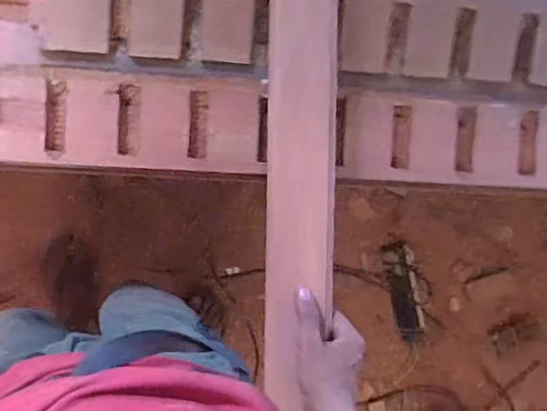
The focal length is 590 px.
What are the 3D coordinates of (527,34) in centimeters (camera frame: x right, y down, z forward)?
(30.3, -20.8, 81.5)

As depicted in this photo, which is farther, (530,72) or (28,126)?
(530,72)

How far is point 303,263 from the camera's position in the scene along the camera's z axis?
669 mm

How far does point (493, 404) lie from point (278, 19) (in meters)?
1.43

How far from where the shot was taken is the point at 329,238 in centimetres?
67.3

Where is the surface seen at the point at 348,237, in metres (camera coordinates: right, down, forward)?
(0.197, 0.095, 1.719)

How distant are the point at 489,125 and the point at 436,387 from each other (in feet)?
3.58

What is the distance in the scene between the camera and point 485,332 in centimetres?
182.4

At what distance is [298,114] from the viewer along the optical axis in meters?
0.67

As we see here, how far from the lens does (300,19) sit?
0.67m

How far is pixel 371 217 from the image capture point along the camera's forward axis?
168.1 centimetres

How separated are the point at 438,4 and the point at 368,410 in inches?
46.19

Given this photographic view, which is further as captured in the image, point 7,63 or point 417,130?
point 417,130

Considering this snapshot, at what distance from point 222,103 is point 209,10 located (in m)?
0.11

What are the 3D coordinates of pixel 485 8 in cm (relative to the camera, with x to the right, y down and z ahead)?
(24.7, -23.7, 79.3)

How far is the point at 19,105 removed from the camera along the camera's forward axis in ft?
2.13

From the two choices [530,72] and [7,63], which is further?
[530,72]

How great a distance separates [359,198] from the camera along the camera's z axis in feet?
5.60

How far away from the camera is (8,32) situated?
669 millimetres

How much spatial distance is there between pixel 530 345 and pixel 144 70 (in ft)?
5.04

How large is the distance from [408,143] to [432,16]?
153 mm
